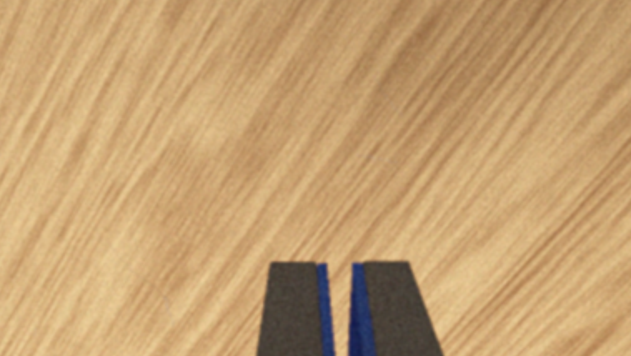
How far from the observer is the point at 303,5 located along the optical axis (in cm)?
16.8

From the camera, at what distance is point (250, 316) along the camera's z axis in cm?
20.8

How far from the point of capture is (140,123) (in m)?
0.178

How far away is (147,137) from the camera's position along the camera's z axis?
0.180m

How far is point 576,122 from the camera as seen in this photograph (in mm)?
188

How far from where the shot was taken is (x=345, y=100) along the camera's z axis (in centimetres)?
18.0

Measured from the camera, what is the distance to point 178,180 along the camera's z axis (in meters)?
0.186

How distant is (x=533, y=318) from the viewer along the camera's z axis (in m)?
0.216
